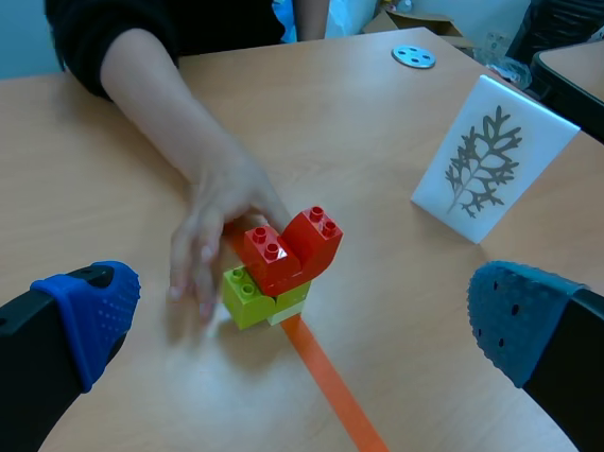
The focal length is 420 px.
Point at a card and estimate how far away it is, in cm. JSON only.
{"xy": [504, 138], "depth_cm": 38.3}
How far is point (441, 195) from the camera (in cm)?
45.9
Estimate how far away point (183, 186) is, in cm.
44.9
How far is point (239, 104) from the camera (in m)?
0.56
